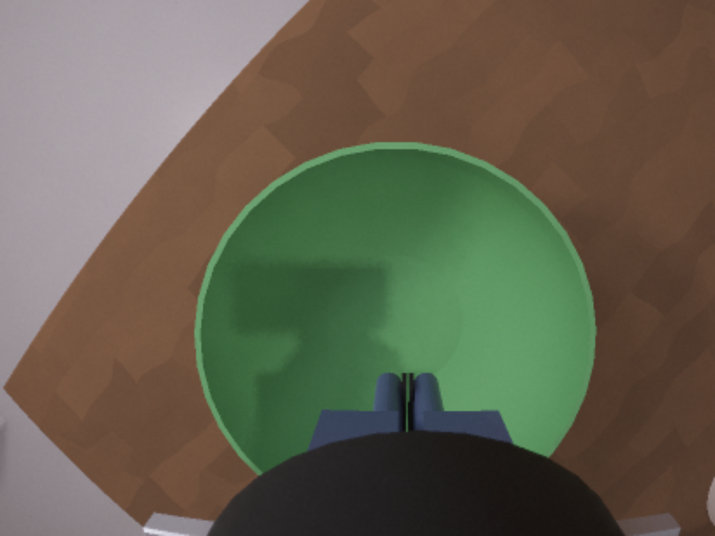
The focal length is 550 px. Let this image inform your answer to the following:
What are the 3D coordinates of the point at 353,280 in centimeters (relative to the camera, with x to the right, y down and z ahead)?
(-0.2, 0.7, 30.6)

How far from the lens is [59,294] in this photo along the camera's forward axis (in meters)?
1.105

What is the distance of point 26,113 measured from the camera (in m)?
1.056

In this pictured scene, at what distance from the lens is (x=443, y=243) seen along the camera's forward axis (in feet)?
0.978

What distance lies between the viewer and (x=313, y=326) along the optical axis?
1.015ft

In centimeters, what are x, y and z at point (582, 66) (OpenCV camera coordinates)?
(13.2, -11.7, 28.6)

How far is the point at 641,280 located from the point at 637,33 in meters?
0.152

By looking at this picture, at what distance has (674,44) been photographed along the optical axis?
0.918ft

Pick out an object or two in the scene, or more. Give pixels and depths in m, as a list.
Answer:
- bowl (393,299): 0.306 m

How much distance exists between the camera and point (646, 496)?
1.050ft

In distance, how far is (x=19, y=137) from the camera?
41.91 inches

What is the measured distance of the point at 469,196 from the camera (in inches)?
10.63
